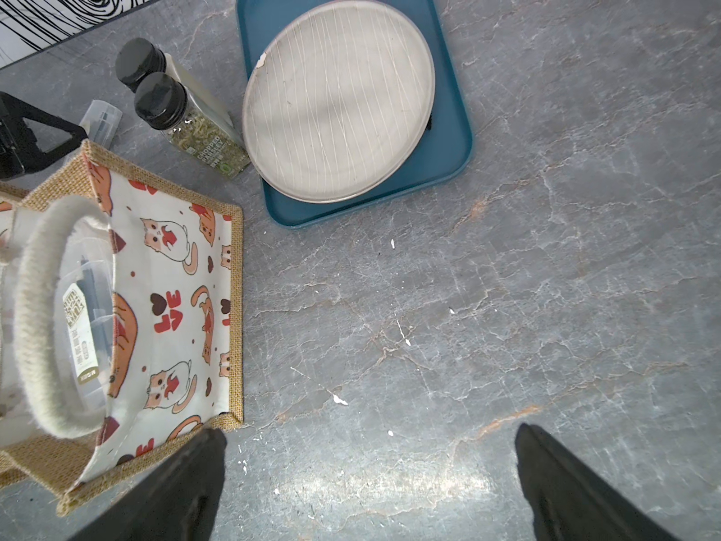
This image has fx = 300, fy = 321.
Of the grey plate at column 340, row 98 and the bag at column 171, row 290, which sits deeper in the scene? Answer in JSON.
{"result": "grey plate"}
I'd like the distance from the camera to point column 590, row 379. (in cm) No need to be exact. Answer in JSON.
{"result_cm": 24}
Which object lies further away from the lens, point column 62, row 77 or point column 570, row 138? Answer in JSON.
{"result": "point column 62, row 77"}
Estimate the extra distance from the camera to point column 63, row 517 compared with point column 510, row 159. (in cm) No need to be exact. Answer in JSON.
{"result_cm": 8}
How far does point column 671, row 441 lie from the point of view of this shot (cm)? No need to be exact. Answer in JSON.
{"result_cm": 22}
